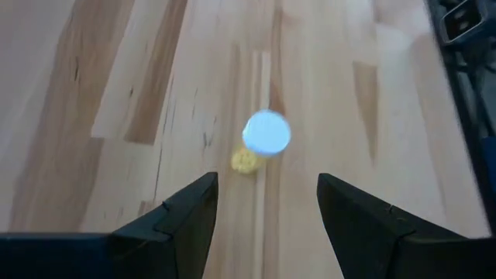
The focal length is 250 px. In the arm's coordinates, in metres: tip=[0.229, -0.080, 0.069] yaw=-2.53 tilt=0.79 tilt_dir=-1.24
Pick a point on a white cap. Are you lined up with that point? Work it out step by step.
White cap: pixel (266, 131)
Spot straight below the gripper: (233, 210)
Gap right in the image ≈ 0.004 m
Gap up in the image ≈ 0.036 m
Image right, in the arm's axes = (cos(yaw), sin(yaw)) = (cos(-2.53), sin(-2.53)) = (-0.819, -0.574)
Image up, in the arm's axes = (-sin(yaw), cos(yaw)) = (0.574, -0.819)
Move = gap right * image right + gap up * image up = 0.004 * (-0.819, -0.574) + 0.036 * (0.574, -0.819) = (0.017, -0.032) m
New position = tip + move = (0.229, -0.080) + (0.017, -0.032) = (0.246, -0.112) m
Length of the move = sqrt(0.017^2 + (-0.032)^2) = 0.036 m
Lined up (within 0.02 m)? 0.036 >= 0.02, so no
